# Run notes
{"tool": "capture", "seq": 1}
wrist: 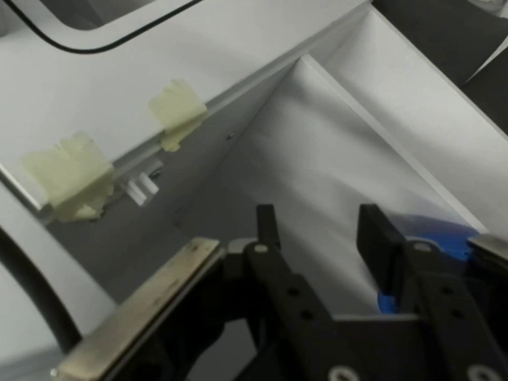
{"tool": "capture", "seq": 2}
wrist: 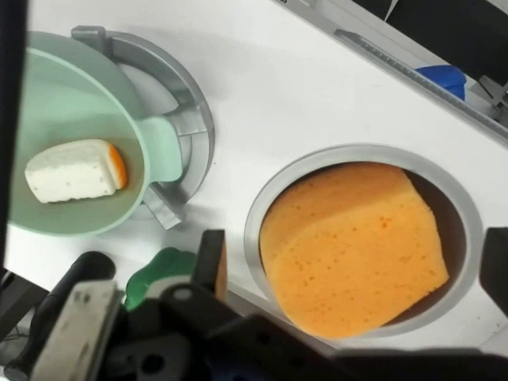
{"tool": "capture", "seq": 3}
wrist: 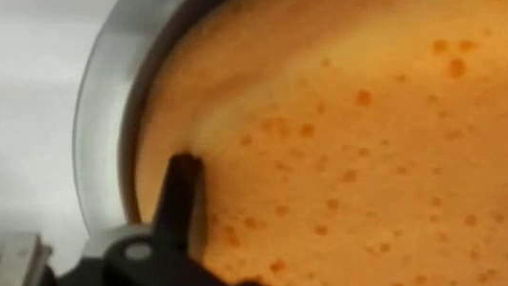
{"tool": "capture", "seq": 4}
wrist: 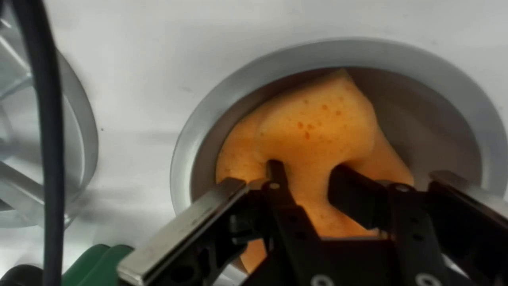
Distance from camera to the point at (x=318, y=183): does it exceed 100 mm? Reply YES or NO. YES
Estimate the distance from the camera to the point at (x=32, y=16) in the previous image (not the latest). ~155 mm
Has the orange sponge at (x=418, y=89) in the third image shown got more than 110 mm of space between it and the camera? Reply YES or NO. YES
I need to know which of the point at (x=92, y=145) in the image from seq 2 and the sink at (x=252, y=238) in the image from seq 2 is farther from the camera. the sink at (x=252, y=238) in the image from seq 2
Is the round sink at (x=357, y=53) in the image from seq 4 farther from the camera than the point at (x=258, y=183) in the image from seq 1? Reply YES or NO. NO
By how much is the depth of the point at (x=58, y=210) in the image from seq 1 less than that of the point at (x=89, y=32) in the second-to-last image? 30 mm
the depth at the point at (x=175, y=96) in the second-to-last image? ~156 mm
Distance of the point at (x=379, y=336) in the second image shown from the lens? ~358 mm
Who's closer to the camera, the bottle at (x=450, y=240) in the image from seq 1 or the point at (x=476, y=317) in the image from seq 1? the point at (x=476, y=317) in the image from seq 1
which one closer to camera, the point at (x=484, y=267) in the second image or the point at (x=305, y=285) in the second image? the point at (x=484, y=267) in the second image
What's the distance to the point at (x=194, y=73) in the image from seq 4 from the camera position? ~129 mm
